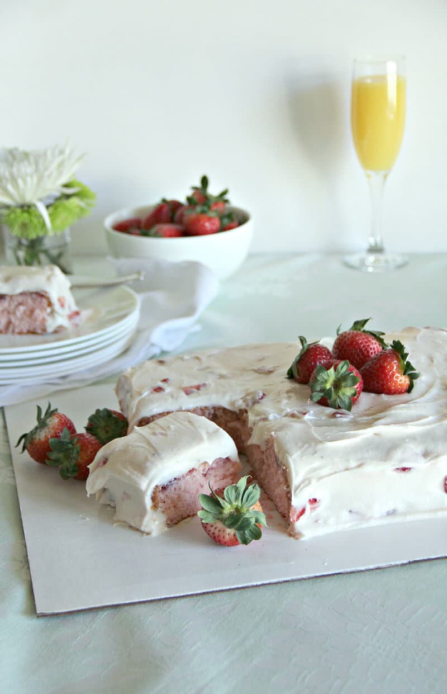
| distance from camera to the white bowl of strawberries | 114cm |
| larger of pair the glass foot of flute located at [375, 261] and the champagne flute located at [377, 143] | the champagne flute |
| est. length of the white bowl of strawberries | 14cm |
| physical length of the cut slice of cake located at [163, 471] | 10cm |
| the cut slice of cake located at [163, 471] grip opening | 7cm |
